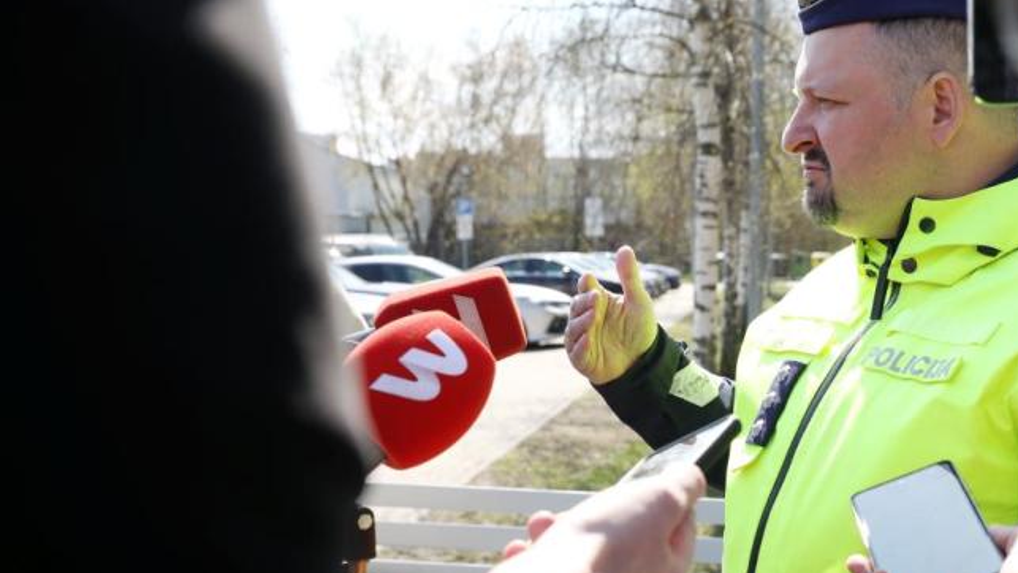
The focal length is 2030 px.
Width-wise, the microphone windscreen @ (421, 385) comes in at 0.09 meters.
Measured from the camera, the microphone windscreen @ (421, 385) is 1.35 meters away.
